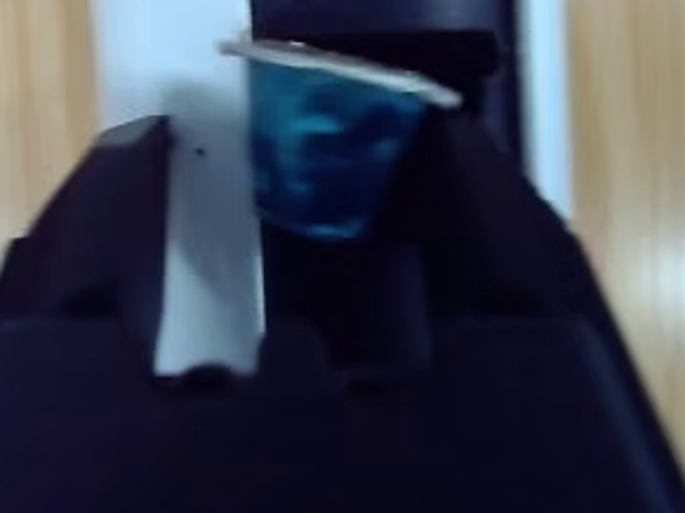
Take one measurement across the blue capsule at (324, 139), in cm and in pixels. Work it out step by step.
Real size ~ 3.0 cm
Edge pixels: (300, 236), (345, 58)
Apparent size = sqrt((345 - 300)**2 + (236 - 58)**2) = 184 px
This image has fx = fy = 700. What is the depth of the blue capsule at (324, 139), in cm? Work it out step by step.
Depth = focal length * real size / apparent size = 700 * 3.0 / 184 = 11.4 cm
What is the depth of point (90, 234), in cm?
8.0
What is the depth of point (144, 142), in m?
0.10
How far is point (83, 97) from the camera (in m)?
0.31
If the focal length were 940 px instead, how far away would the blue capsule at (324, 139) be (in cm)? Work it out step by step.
Depth = focal length * real size / apparent size = 940 * 3.0 / 184 = 15.3 cm
